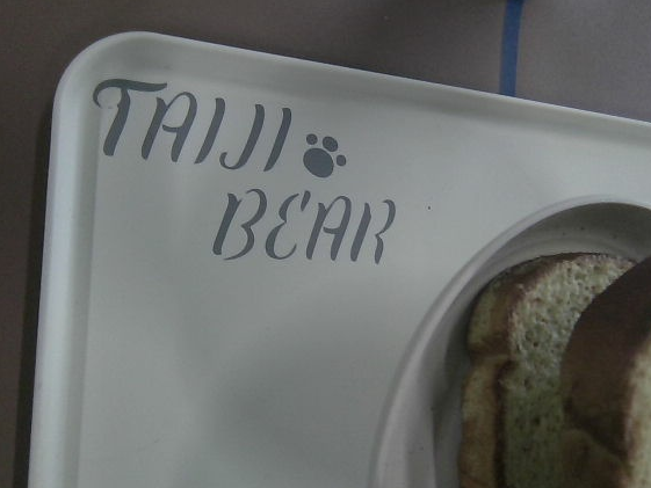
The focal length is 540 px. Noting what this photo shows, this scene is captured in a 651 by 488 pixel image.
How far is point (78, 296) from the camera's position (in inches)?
8.21

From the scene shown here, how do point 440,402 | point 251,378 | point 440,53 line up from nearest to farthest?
1. point 440,402
2. point 251,378
3. point 440,53

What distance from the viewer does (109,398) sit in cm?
21.2

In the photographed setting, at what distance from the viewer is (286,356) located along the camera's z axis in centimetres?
23.6

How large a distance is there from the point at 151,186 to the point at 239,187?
0.118 ft

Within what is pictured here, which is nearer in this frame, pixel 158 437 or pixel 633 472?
pixel 633 472

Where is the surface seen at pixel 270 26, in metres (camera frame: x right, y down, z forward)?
(-0.024, -0.097, 0.240)

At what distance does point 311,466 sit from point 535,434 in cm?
11.2

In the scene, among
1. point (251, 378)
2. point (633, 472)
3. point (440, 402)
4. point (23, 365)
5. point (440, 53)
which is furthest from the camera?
point (440, 53)

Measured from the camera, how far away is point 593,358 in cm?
14.5

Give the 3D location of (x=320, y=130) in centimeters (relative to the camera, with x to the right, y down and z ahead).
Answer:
(-0.2, -5.2, 24.5)

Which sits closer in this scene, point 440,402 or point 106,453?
point 440,402

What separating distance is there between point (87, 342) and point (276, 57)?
140mm

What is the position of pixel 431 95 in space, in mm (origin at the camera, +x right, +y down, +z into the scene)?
(51, -72, 259)

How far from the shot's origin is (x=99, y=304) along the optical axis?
212mm

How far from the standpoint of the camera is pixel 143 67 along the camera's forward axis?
21.8 centimetres

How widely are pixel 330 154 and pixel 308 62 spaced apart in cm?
4.2

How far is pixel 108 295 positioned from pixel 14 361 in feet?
0.132

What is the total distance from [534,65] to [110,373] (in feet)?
0.838

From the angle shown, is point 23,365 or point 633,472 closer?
point 633,472

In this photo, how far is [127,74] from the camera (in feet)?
0.711

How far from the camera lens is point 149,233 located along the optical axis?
0.219m

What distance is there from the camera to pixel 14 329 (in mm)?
203
